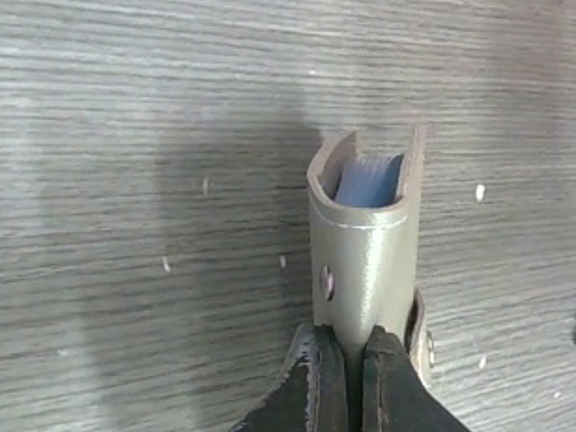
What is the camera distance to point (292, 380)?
0.113 meters

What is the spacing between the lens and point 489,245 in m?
0.253

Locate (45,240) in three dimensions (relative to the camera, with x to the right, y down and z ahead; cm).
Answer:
(-5.5, 0.6, 17.5)

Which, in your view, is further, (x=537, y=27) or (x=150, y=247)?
(x=537, y=27)

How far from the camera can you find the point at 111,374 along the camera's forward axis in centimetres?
18.6

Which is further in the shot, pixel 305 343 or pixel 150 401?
pixel 150 401

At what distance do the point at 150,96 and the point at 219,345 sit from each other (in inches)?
2.65

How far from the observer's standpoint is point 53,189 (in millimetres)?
175

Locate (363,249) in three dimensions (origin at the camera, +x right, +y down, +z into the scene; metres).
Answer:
(0.013, 0.006, 0.127)

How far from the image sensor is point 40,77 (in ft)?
0.564

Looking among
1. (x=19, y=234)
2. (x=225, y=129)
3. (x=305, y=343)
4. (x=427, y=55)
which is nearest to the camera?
(x=305, y=343)

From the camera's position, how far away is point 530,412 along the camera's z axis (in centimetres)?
27.4

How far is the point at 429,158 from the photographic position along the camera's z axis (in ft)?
0.768

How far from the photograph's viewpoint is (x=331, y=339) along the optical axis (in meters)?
0.136

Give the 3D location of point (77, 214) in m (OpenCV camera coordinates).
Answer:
(-0.049, 0.000, 0.178)

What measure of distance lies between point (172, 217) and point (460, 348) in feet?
0.382

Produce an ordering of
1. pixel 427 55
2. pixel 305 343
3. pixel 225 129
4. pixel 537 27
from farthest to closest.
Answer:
pixel 537 27 → pixel 427 55 → pixel 225 129 → pixel 305 343

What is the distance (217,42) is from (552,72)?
13.3 cm

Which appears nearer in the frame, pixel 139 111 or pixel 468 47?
pixel 139 111

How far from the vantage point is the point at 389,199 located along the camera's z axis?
14.7cm

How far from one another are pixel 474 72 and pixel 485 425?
0.416 ft

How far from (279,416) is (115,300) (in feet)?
0.316
